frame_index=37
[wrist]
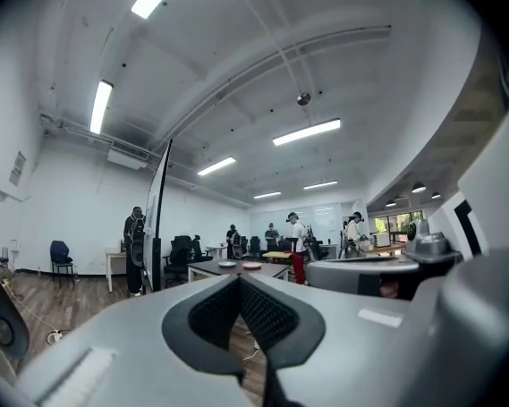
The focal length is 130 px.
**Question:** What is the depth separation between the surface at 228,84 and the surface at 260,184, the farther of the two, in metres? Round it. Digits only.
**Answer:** 4.9

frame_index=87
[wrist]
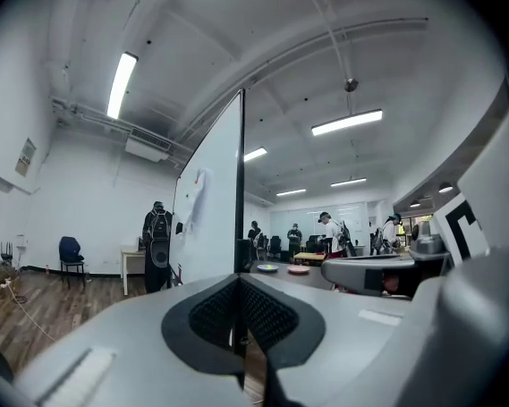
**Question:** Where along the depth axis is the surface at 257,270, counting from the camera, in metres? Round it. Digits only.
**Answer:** 1.5

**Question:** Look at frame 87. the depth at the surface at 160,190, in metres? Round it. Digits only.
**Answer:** 3.0

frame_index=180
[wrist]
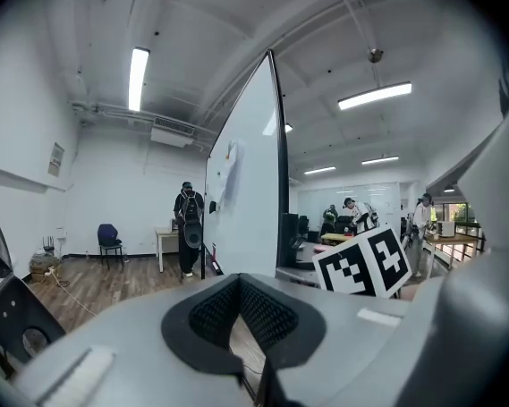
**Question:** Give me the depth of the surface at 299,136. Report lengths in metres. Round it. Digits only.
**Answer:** 4.0

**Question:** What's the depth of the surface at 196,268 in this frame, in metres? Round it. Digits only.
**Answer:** 2.4

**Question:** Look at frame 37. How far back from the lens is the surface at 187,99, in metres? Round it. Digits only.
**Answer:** 1.9

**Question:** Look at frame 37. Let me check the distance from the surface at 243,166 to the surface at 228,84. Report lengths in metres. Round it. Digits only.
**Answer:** 3.1

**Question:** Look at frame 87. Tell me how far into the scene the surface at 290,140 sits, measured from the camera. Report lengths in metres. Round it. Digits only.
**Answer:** 3.5

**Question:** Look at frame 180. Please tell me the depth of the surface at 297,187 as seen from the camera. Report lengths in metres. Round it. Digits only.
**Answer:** 6.6

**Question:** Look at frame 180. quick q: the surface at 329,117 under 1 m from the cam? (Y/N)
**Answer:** N

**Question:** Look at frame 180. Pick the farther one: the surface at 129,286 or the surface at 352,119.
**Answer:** surface at 352,119

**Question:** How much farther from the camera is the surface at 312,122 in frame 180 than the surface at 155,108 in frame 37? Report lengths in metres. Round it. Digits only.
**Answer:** 1.3

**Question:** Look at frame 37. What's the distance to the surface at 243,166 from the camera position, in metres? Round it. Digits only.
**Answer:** 4.7

